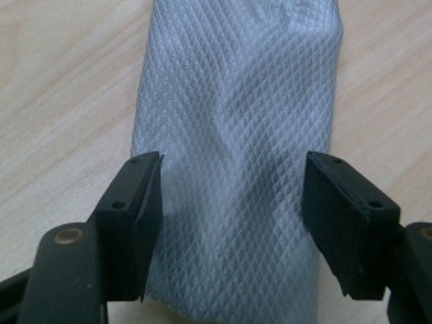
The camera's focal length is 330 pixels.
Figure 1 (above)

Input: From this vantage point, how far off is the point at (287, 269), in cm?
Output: 9.3 cm
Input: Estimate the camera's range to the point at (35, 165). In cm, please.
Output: 12.2 cm
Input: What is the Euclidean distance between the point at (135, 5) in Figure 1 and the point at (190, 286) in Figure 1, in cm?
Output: 11.9 cm
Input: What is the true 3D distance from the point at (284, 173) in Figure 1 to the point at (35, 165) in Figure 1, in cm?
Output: 9.2 cm
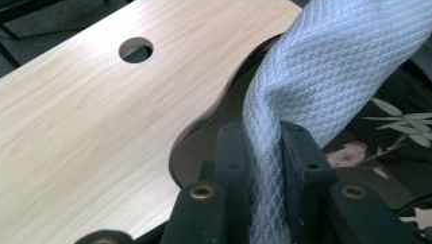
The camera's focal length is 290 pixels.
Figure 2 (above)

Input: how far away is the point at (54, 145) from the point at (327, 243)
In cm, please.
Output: 37.2 cm
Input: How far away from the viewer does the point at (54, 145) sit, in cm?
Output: 36.9 cm
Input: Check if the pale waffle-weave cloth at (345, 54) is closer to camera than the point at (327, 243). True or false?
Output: False
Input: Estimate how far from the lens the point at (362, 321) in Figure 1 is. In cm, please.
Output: 11.5 cm
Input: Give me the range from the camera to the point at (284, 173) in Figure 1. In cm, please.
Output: 9.8 cm
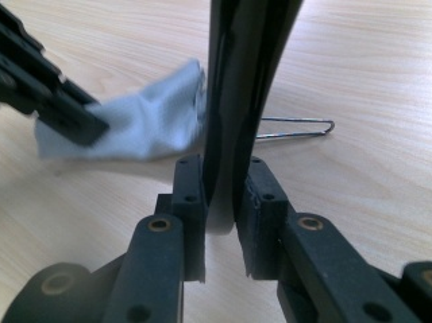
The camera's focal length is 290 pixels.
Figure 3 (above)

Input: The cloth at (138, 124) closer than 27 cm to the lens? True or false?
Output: True
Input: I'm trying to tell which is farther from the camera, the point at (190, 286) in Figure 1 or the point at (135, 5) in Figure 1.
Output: The point at (135, 5) in Figure 1
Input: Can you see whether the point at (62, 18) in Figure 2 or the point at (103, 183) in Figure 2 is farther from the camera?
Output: The point at (62, 18) in Figure 2
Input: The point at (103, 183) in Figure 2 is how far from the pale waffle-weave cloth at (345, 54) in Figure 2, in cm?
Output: 31.8 cm
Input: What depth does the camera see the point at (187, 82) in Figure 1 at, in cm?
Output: 10.1 cm
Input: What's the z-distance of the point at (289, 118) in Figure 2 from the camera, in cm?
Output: 10.5 cm
